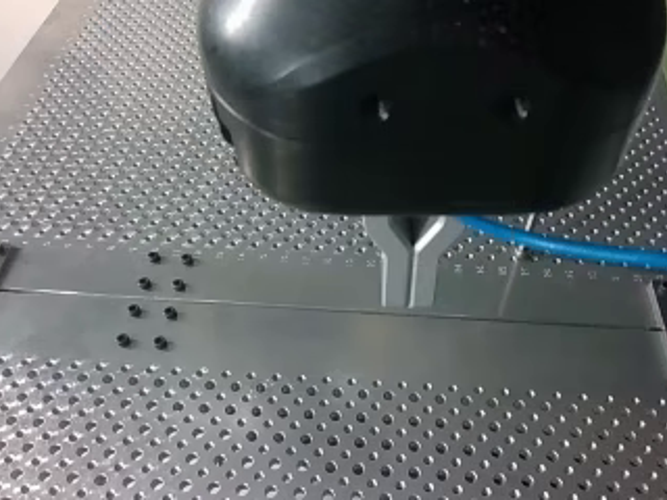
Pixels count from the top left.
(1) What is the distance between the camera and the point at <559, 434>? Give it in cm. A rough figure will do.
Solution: 46 cm
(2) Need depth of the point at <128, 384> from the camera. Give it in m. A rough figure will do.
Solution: 0.50 m
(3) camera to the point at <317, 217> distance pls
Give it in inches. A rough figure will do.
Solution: 24 in
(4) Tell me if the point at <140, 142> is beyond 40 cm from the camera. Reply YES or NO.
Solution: YES
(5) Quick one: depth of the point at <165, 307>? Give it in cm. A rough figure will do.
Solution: 55 cm
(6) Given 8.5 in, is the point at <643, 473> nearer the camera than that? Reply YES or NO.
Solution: NO
